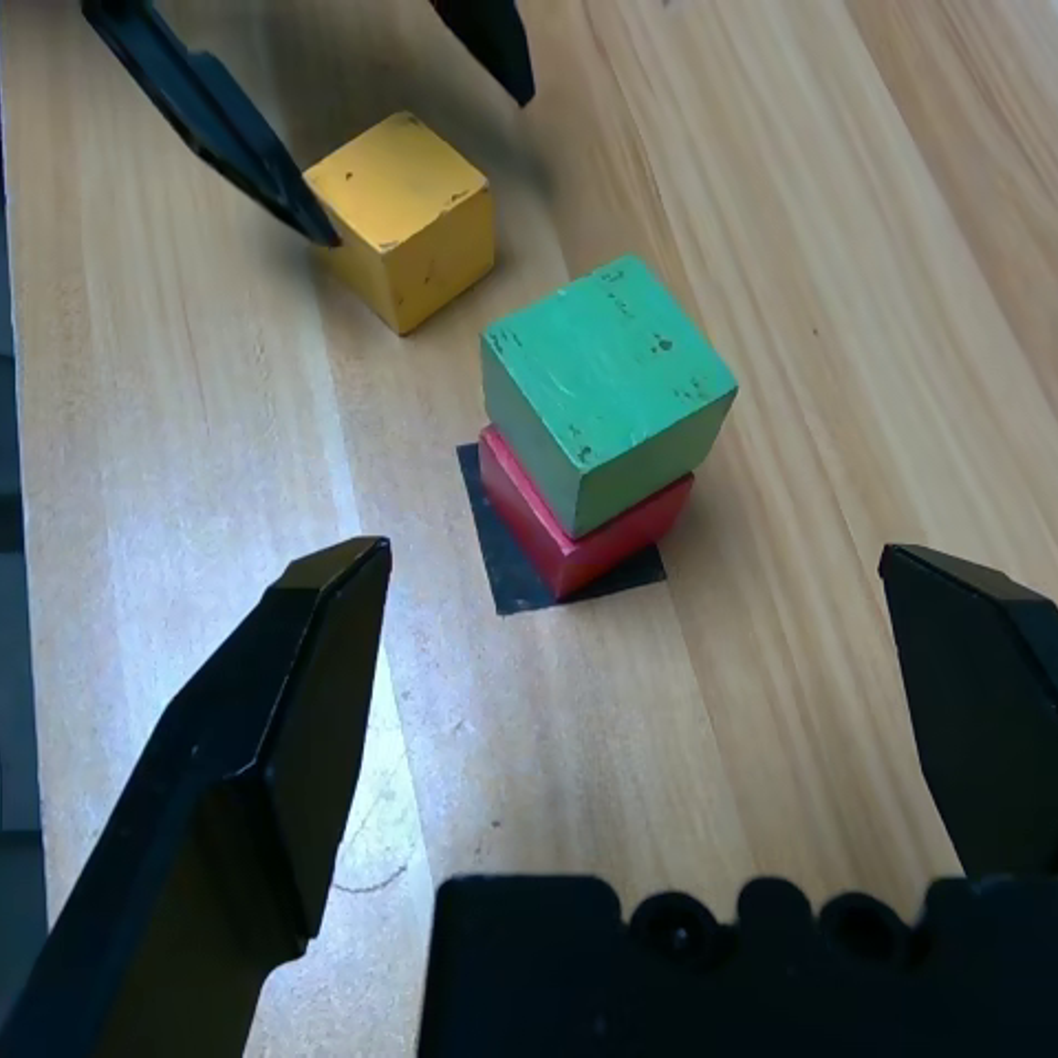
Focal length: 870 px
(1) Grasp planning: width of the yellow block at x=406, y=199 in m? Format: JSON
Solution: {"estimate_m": 0.051}
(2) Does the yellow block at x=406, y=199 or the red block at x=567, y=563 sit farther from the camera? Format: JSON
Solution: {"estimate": "yellow block"}
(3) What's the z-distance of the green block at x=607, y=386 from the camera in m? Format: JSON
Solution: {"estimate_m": 0.176}
